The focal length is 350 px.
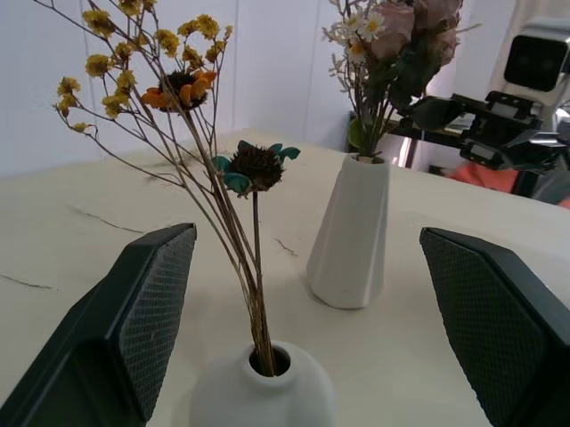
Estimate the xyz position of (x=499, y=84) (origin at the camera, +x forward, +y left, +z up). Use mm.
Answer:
(282, -174, 107)

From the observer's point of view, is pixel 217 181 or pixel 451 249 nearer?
pixel 451 249

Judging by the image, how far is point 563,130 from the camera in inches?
10.85

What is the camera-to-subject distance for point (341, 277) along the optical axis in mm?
322

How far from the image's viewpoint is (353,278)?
1.058 feet

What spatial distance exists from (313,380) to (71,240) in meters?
0.352

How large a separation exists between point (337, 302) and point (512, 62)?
0.803ft

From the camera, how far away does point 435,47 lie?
25.9cm

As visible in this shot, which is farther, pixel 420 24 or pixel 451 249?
pixel 420 24

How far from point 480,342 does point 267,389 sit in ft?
0.361

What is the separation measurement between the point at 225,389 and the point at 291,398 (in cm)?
3.3

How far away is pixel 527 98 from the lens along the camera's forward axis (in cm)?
27.2

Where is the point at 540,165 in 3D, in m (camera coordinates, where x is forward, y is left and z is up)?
(0.283, -0.208, 0.040)

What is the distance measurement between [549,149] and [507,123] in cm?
3.8

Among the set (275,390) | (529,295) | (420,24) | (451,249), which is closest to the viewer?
(529,295)

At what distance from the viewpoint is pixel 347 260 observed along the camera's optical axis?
31.5 cm

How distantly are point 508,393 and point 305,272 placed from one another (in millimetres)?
321

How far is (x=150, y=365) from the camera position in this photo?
70mm

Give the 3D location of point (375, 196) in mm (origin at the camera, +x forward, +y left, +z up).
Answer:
(302, -77, 16)

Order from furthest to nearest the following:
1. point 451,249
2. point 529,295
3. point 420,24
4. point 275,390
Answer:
point 420,24 > point 275,390 > point 451,249 > point 529,295

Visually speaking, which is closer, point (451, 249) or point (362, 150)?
point (451, 249)

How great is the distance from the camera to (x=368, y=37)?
271 mm

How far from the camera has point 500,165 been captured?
29.0 cm
